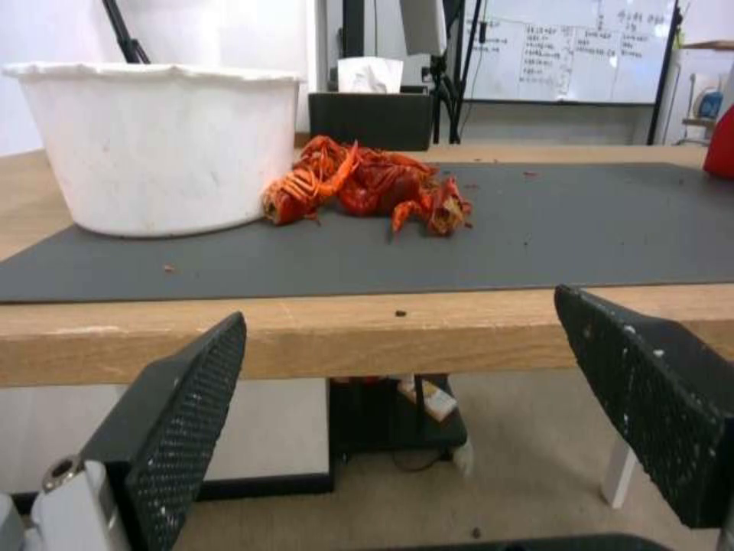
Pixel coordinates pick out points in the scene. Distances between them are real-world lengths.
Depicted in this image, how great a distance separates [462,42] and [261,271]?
8.121 feet

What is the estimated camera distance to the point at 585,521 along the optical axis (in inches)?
39.87

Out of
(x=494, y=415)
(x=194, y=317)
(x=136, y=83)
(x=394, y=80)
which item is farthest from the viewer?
(x=494, y=415)

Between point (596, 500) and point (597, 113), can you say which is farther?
point (597, 113)

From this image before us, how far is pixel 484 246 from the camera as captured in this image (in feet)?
0.884

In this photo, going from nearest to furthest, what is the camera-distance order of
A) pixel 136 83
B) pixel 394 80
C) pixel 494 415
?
1. pixel 136 83
2. pixel 394 80
3. pixel 494 415

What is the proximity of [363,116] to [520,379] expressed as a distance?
1159mm

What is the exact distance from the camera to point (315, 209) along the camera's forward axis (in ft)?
1.089

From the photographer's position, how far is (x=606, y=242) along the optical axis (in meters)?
0.281

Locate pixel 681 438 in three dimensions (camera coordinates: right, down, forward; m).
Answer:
(0.060, 0.023, 0.070)

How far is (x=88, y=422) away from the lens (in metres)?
0.947

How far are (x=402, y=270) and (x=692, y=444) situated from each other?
171mm

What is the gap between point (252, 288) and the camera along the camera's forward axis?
20.9cm

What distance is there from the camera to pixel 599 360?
97 millimetres

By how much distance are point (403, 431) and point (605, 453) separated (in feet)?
2.189

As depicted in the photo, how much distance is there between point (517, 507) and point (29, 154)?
1.251 meters

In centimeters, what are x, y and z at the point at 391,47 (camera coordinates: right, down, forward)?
(17.2, -117.0, 250.0)

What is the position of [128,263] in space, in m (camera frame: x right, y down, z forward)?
(-0.153, -0.008, 0.239)

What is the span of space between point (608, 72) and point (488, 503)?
248.0 cm

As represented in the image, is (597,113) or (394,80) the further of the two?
(597,113)

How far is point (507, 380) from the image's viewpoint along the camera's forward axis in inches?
58.55

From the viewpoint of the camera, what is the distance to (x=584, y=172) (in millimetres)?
528

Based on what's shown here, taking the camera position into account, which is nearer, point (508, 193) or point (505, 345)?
point (505, 345)
